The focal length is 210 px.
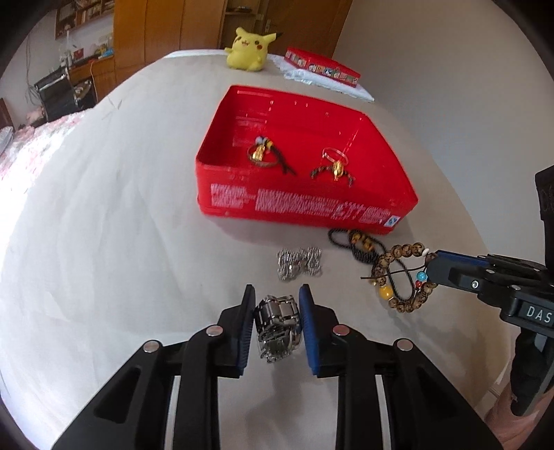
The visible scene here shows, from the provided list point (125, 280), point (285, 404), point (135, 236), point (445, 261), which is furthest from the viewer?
point (135, 236)

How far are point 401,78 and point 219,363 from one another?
175.7cm

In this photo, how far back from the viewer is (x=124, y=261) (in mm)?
166

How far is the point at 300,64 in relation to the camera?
57.1 cm

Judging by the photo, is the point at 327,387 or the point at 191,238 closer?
the point at 327,387

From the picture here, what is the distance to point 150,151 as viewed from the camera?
0.822 ft

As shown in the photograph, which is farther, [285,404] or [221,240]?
[221,240]

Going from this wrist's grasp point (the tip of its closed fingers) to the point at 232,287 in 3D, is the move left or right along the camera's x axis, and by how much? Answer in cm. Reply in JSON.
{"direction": "left", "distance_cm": 4.0}

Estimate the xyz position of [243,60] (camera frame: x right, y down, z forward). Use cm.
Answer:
(-10.5, -55.1, 49.4)

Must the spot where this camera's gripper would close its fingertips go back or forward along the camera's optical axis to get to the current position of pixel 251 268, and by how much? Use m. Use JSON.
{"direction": "forward", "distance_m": 0.065}

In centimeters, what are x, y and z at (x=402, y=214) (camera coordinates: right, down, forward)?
(15.0, -2.6, 22.1)

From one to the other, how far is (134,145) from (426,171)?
24.36 inches

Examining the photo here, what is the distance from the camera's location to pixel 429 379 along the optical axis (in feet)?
0.144

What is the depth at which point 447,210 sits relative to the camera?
1.154 feet

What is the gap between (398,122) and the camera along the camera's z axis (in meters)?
0.592

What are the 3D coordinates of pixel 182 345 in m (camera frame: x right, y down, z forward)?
(-0.038, 0.044, 0.071)

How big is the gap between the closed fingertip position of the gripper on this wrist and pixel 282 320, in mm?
28

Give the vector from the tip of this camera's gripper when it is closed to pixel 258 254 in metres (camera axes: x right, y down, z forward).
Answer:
(-0.018, -0.017, 0.075)

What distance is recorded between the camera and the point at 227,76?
1.546 ft

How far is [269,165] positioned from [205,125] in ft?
0.482

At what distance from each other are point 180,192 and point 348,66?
93.45 inches

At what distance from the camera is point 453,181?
2.685 feet

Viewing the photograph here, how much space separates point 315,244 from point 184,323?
0.499ft

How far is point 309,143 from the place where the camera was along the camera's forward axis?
33.3 cm

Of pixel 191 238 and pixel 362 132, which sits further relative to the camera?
pixel 362 132

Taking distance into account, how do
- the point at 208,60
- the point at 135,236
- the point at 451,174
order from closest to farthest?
the point at 135,236, the point at 208,60, the point at 451,174

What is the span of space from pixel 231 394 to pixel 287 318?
9.6 cm
